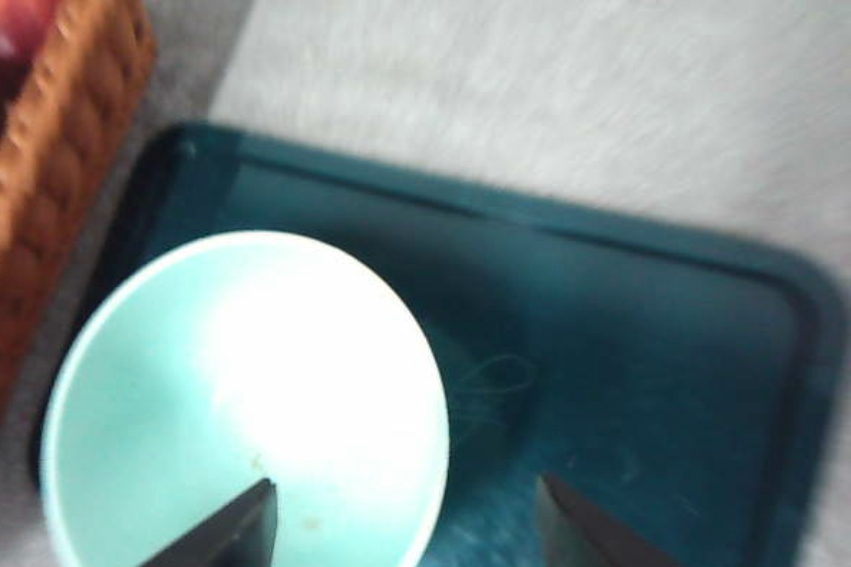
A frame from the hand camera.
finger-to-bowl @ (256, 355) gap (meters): 0.126
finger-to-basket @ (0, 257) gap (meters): 0.176
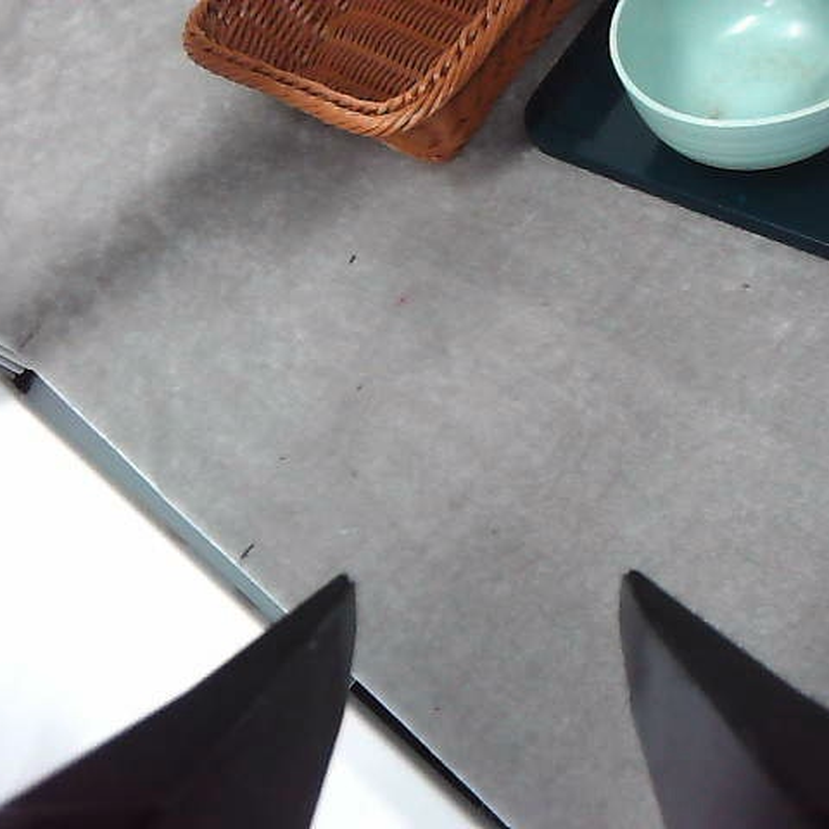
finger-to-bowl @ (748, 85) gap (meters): 0.324
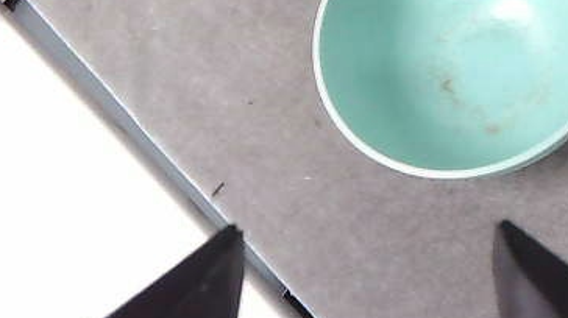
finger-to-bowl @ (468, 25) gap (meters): 0.209
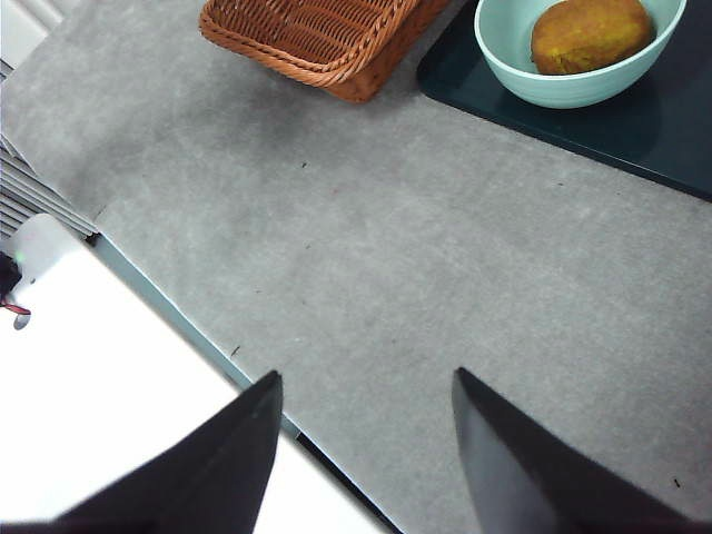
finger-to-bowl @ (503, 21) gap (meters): 0.313
